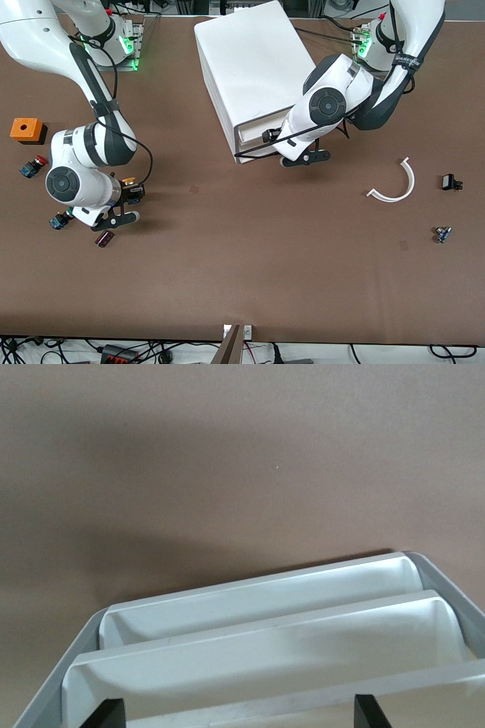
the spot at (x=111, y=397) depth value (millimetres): 278
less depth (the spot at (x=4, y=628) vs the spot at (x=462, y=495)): spot at (x=462, y=495)
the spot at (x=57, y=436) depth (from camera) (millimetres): 289
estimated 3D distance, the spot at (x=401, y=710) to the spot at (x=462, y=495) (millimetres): 198
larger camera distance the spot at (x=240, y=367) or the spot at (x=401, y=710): spot at (x=240, y=367)
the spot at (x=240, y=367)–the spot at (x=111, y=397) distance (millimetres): 92
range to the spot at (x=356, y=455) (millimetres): 292
